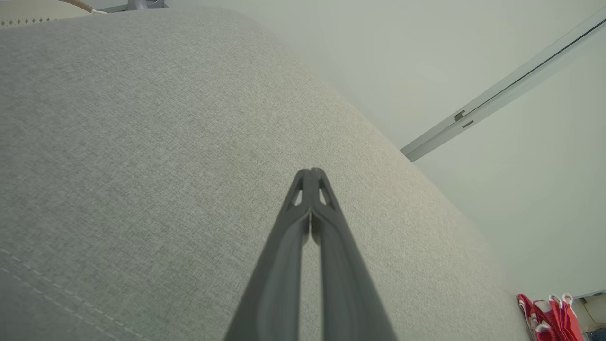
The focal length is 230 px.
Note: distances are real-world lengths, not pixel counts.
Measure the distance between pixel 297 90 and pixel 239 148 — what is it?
6.60 inches

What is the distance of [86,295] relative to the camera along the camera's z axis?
0.120 m

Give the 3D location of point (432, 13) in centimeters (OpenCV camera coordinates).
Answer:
(34.3, -39.8, 59.0)

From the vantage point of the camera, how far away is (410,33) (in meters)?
0.630

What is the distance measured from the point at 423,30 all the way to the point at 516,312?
0.686m

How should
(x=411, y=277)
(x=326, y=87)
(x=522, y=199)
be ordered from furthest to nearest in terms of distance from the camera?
(x=522, y=199), (x=326, y=87), (x=411, y=277)

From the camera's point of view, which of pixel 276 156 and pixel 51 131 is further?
pixel 276 156

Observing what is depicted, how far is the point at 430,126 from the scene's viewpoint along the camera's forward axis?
0.759 m

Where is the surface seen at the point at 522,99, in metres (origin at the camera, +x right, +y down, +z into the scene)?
(0.643, -0.190, 0.645)

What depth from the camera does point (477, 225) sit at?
36.72 inches

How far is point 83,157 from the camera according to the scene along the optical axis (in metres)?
0.142

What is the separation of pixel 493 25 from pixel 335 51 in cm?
41.1

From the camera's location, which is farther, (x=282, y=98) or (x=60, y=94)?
(x=282, y=98)

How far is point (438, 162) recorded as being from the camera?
2.708 feet

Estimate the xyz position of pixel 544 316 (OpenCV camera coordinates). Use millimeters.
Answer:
(455, 286, 397)

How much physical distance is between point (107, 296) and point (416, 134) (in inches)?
33.40

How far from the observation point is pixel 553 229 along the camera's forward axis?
851 millimetres

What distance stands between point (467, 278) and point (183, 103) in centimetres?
45.1

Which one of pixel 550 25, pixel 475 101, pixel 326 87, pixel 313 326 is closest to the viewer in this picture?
pixel 313 326

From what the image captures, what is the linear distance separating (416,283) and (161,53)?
1.231ft

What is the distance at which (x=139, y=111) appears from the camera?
17.9cm

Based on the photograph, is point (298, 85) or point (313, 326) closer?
point (313, 326)

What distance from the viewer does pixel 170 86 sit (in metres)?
0.209
